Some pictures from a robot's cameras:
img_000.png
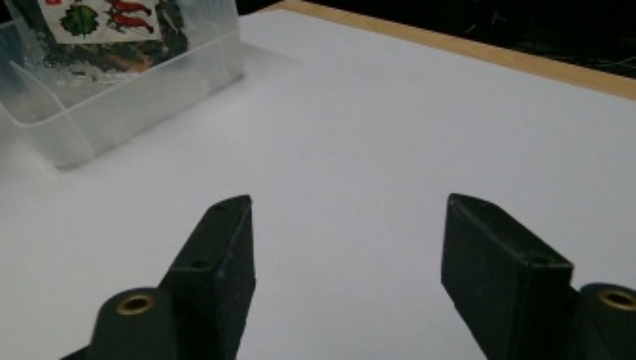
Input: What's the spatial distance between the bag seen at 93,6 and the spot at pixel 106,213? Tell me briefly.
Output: 20.6 cm
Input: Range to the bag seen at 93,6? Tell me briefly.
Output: 37.9 cm or so.
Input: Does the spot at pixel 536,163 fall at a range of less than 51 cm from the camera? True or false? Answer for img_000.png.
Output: true
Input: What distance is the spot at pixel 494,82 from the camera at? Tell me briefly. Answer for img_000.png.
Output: Looks like 37.7 cm.
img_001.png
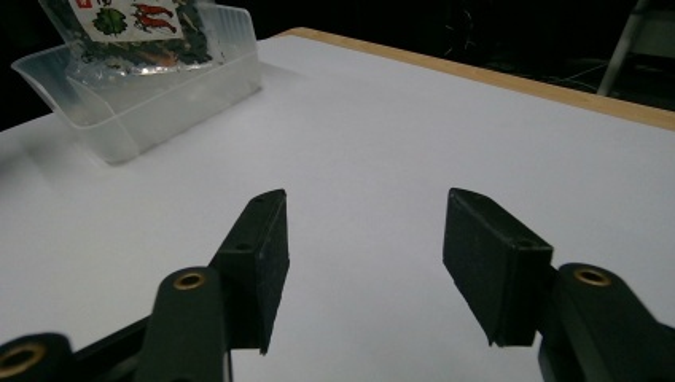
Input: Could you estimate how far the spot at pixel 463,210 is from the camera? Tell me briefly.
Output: Roughly 8.9 cm from the viewpoint.
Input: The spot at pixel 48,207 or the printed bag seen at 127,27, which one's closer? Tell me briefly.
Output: the spot at pixel 48,207
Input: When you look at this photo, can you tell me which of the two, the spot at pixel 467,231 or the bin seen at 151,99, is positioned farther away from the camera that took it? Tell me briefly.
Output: That would be the bin seen at 151,99.
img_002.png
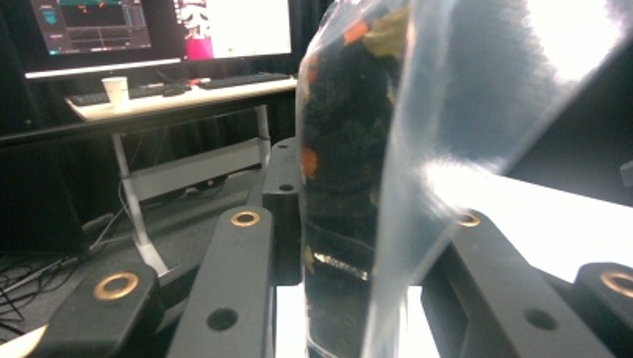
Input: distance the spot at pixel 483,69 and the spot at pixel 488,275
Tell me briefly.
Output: It's about 3.7 cm.
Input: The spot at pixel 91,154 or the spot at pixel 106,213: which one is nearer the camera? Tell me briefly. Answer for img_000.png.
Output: Looks like the spot at pixel 106,213.
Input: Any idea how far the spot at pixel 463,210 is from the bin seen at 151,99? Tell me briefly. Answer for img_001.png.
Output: It's about 36.3 cm.
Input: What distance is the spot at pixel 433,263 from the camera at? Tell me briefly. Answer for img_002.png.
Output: I'd say 7.4 cm.
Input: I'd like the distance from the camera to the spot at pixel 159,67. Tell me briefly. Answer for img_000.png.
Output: The depth is 37.3 cm.
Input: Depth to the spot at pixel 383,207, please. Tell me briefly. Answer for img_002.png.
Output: About 6.9 cm from the camera.
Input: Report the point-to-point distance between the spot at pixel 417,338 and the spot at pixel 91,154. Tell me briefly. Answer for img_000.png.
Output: Roughly 30.9 cm in a straight line.
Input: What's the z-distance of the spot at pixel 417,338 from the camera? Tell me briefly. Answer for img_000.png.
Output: Approximately 20.0 cm.
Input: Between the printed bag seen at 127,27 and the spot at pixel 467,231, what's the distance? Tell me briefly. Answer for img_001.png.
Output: Best guess: 43.9 cm.
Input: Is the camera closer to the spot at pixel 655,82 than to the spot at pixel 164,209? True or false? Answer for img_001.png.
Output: false
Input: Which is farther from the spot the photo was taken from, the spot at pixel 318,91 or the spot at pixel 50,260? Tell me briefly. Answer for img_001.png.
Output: That would be the spot at pixel 318,91.
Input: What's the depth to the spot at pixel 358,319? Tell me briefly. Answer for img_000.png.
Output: Its depth is about 21.1 cm.
